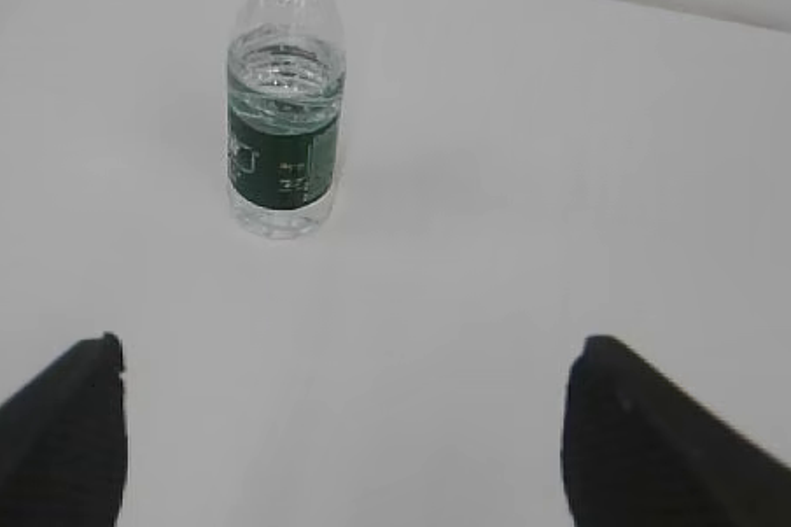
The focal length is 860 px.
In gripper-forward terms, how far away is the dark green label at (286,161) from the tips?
~30.0 centimetres

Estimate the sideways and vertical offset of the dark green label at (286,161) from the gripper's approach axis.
Left by 2.3 centimetres, down by 9.4 centimetres

